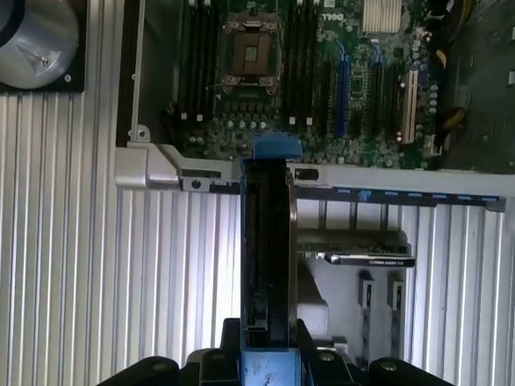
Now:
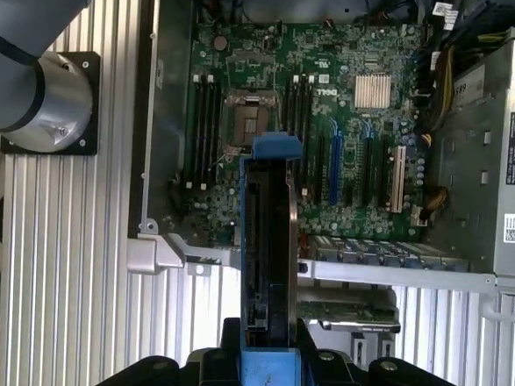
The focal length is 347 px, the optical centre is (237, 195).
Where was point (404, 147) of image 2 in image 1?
[415, 72]
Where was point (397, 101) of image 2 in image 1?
[408, 25]
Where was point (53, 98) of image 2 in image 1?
[33, 17]
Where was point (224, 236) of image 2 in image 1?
hidden
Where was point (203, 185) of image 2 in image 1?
[200, 116]
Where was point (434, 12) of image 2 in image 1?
out of view
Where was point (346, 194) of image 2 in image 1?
[353, 125]
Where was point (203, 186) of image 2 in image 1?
[200, 117]
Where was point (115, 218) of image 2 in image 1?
[103, 159]
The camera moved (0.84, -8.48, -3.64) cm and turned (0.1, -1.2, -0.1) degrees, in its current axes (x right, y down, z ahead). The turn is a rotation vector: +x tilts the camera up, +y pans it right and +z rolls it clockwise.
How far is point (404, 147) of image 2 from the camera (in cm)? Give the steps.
Match in image 1: (415, 72)
Lens distortion: small
With the camera's turn undone = (415, 72) rotated by (-0.1, 1.2, 0.1) degrees = (424, 72)
Parallax in y = 72 − 147 = -75 px
Pixels from centre = 72 − 195 = -123 px
Depth = (focal length × move down − pixels from centre × move ahead) / parallax = (347 × (-8.48) − (-123) × (-3.64)) / (-75) = (-2942.56 − 447.72) / (-75) = -3390.28 / (-75) = 45.2 cm
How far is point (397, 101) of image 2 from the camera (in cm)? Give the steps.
Match in image 1: (408, 25)
Lens distortion: small
With the camera's turn undone = (408, 25) rotated by (-0.1, 1.2, 0.1) degrees = (417, 24)
Parallax in y = 24 − 101 = -77 px
Pixels from centre = 24 − 195 = -171 px
Depth = (focal length × move down − pixels from centre × move ahead) / parallax = (347 × (-8.48) − (-171) × (-3.64)) / (-77) = (-2942.56 − 622.44) / (-77) = -3565 / (-77) = 46.3 cm
